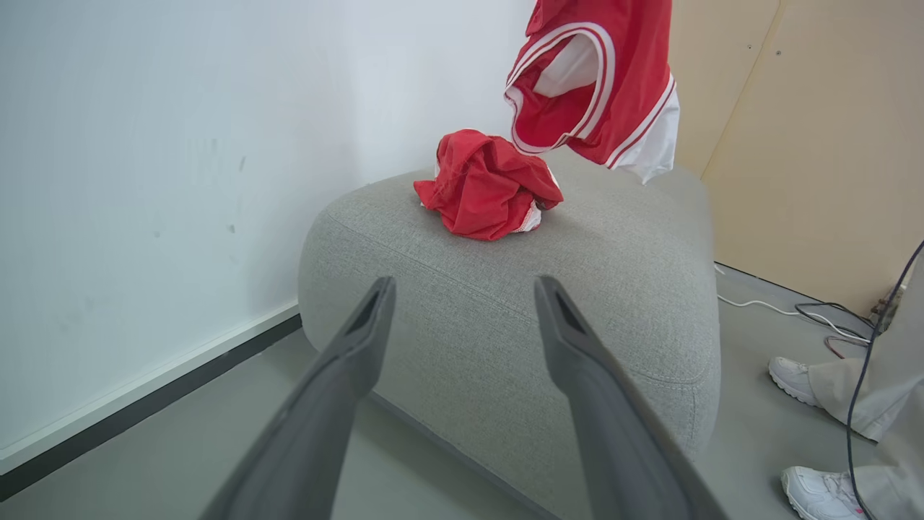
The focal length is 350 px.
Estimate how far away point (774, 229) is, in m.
1.276
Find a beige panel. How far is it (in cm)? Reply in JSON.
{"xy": [815, 144], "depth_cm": 111.4}
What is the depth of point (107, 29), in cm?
31.8
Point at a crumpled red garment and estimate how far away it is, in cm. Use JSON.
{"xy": [488, 184], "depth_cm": 40.4}
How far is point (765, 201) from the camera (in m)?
1.254
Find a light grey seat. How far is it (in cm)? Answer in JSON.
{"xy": [506, 310], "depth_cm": 37.8}
